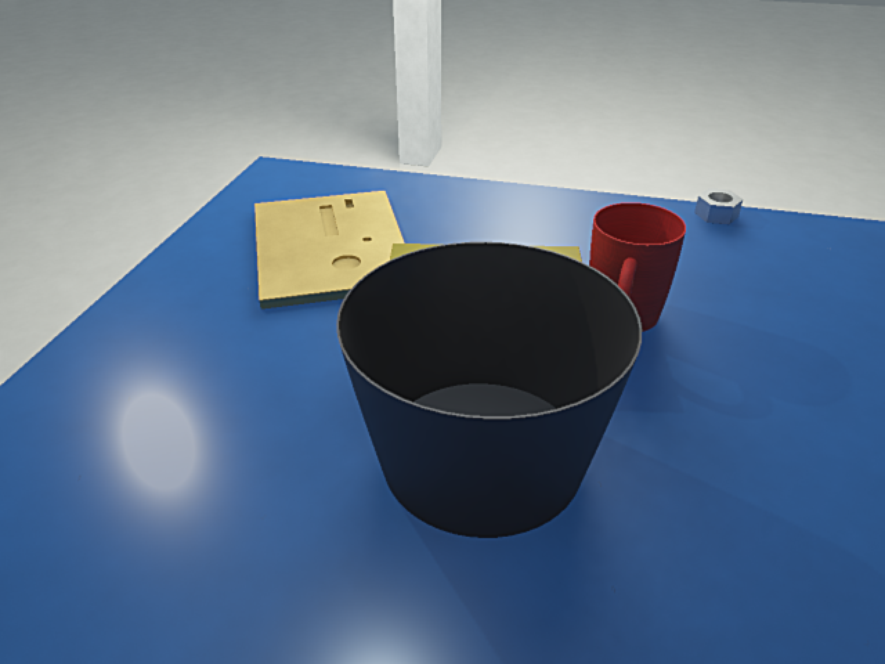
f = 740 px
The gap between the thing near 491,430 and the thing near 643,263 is 6.4 cm.
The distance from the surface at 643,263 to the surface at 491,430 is 25.5 cm.
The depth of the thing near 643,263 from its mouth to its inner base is 7.9 cm.
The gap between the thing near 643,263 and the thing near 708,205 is 16.7 cm.
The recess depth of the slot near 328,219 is 0.4 cm.
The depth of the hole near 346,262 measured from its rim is 0.4 cm.
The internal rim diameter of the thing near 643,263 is 6.8 cm.
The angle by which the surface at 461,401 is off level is 0°.
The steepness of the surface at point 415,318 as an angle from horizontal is 80°.
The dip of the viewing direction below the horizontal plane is 36°.
